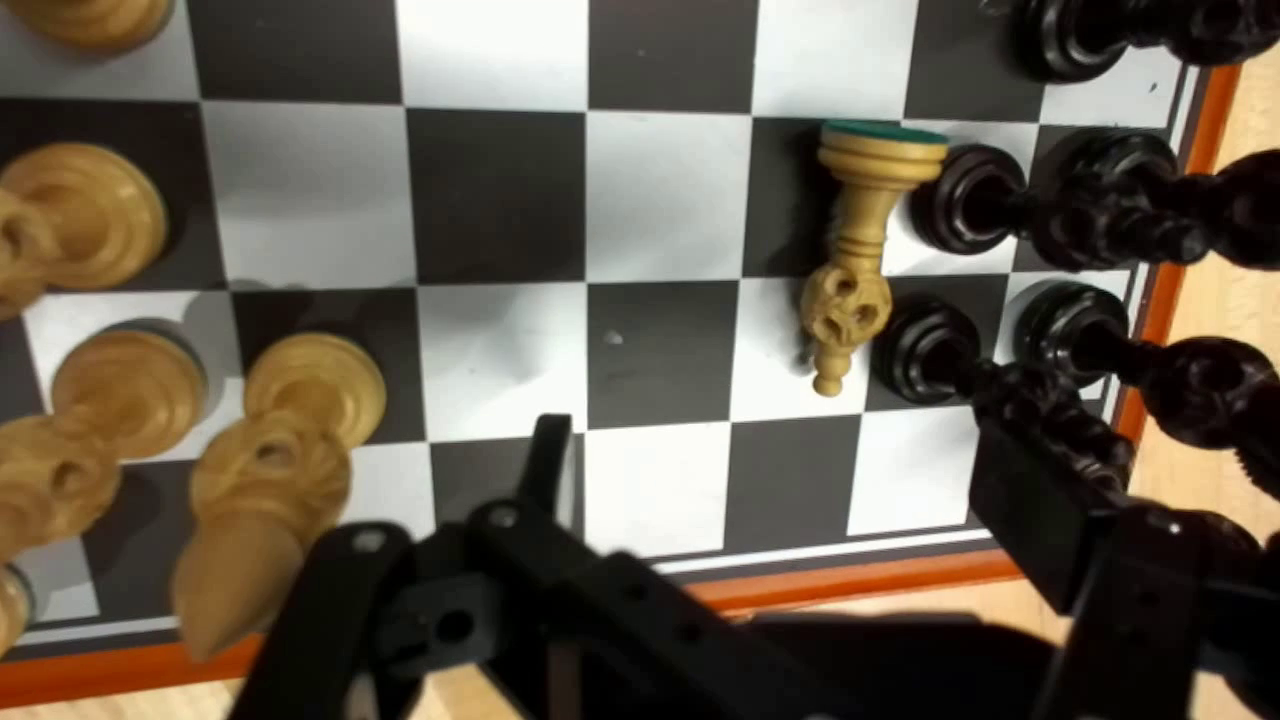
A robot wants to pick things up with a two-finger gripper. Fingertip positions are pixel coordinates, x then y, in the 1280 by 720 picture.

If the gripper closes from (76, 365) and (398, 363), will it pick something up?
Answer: No

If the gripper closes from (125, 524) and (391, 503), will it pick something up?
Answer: Yes

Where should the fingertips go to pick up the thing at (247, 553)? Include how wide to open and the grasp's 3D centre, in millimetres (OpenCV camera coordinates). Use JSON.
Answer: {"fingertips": [[104, 507], [405, 489]], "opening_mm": 45, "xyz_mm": [-62, 23, 120]}

